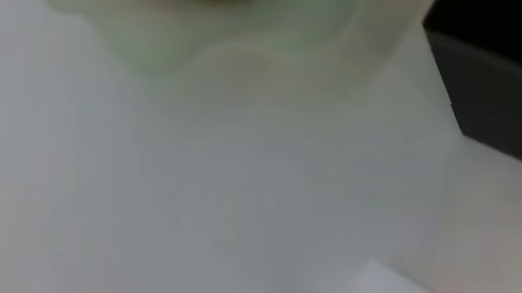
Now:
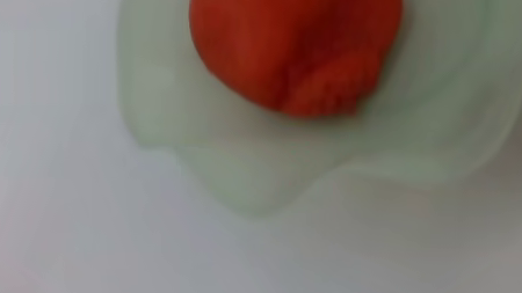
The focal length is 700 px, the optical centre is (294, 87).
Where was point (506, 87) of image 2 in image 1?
out of view
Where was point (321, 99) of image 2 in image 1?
out of view
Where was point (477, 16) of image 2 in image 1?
out of view
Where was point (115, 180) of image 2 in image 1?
[28, 33]
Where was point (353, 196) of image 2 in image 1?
[237, 62]
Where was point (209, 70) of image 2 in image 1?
out of view
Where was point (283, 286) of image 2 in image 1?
[175, 131]
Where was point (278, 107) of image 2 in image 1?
out of view
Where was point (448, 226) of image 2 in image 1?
[309, 91]
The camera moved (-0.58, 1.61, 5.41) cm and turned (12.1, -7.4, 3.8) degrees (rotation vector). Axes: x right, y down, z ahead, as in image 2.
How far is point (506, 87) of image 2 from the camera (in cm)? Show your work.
Same point in image 1: out of view, so can't triangulate
Estimated depth ≈ 27.5 cm
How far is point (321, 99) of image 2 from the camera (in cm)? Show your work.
Same point in image 1: out of view, so can't triangulate
Estimated depth ≈ 28.0 cm
